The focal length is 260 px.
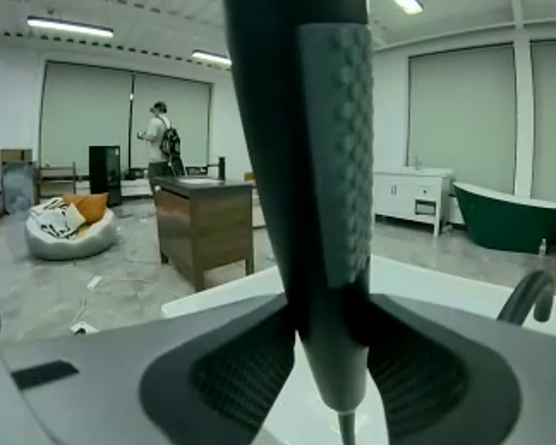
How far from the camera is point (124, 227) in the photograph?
3.218 meters

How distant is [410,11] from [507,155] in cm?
218.9

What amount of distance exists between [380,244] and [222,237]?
186.3cm

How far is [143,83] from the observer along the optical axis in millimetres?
4596

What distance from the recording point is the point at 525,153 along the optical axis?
2192 mm

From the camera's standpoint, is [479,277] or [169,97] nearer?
[479,277]

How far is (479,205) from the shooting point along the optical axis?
2.301m

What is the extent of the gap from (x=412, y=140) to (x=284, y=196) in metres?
4.103

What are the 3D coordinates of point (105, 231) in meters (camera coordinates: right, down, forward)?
(-1.731, 0.142, 2.501)

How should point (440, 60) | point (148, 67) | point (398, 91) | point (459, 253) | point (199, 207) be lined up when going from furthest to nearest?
point (148, 67), point (398, 91), point (440, 60), point (459, 253), point (199, 207)

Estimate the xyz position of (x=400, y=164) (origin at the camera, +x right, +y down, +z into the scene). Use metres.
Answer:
(1.890, -0.864, 3.635)

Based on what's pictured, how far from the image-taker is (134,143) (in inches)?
191.53

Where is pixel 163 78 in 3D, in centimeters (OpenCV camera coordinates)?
(-248.3, -283.6, 476.0)

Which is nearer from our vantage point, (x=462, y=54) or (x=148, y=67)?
(x=462, y=54)

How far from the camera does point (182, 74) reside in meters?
4.817

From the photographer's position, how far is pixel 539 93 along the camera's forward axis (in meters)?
1.886

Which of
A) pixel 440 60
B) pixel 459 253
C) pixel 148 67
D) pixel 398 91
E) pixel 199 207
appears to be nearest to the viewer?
pixel 199 207

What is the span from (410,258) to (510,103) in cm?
241.6

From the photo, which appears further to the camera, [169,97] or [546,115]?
[169,97]

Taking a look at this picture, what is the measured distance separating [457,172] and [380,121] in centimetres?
150.3

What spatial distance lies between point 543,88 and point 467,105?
104.0cm

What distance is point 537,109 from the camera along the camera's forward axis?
1960mm

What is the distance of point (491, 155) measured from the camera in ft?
8.459
